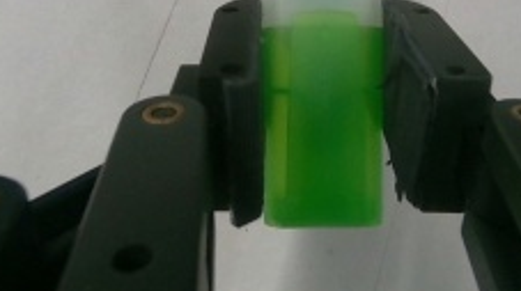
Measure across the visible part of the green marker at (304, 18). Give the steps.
Real span: about 2.0 cm
Opposite edges: (265, 19), (377, 18)
Apparent span = sqrt((377 - 265)^2 + (19 - 18)^2) = 112 px
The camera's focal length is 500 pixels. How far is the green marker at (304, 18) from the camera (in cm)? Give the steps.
Distance from the camera = focal length * real span / apparent span = 500 * 2.0 / 112 = 8.9 cm
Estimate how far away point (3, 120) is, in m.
0.170
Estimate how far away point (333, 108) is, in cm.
8.9
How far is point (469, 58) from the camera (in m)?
0.084
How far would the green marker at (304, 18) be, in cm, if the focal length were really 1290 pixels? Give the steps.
Distance from the camera = focal length * real span / apparent span = 1290 * 2.0 / 112 = 23.0 cm
